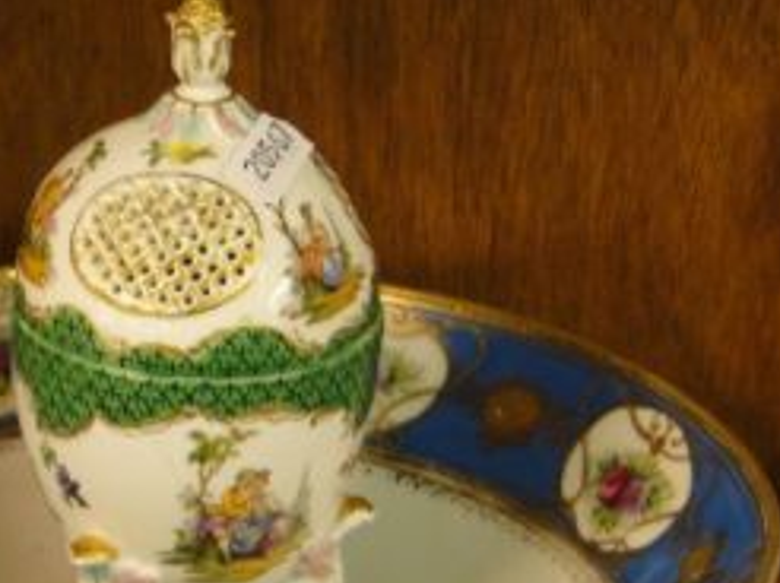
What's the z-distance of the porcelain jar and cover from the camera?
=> 759 mm
